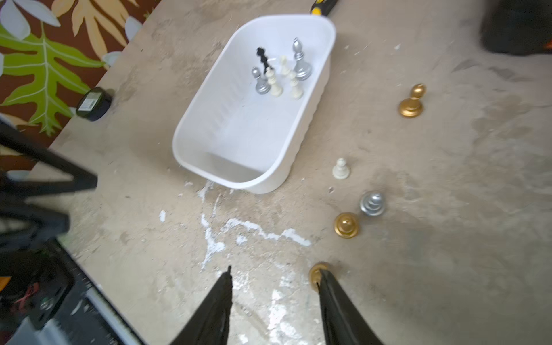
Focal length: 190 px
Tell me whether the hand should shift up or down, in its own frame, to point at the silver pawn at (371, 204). down
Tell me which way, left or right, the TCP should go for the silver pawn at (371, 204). right
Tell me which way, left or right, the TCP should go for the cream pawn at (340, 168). right
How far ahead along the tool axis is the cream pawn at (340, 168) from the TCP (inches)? 5.6
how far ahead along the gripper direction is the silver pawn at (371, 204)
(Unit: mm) 108
